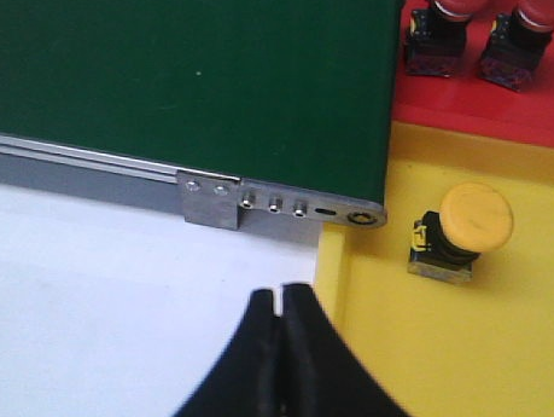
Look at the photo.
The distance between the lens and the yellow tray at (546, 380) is 0.35 meters.
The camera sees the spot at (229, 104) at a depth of 0.33 meters.
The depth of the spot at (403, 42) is 0.43 meters.
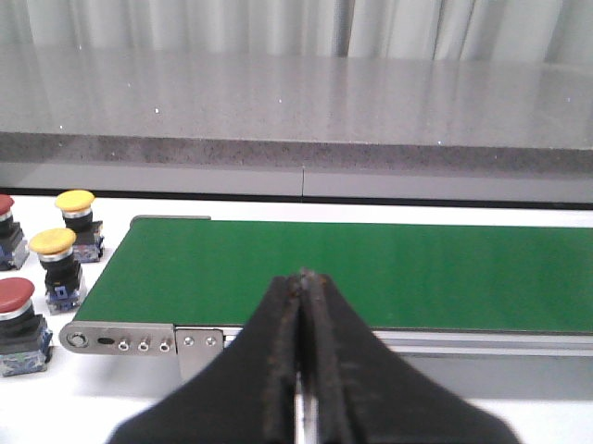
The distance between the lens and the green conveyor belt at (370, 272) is 0.39 meters.
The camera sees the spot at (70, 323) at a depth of 0.32 meters.
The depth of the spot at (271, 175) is 0.62 meters.
